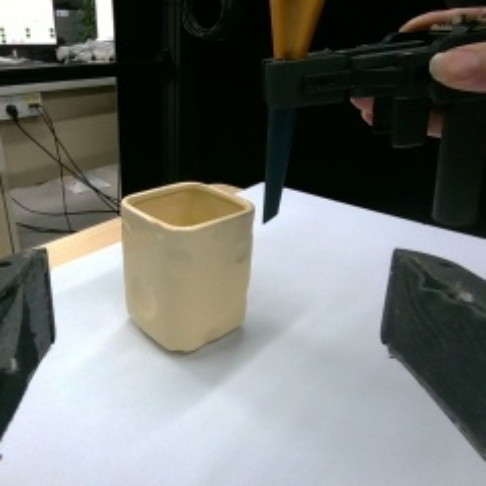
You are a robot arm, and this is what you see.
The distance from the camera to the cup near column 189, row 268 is 30.4 cm.
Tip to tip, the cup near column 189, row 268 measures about 13.8 cm.
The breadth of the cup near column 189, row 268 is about 9.7 cm.
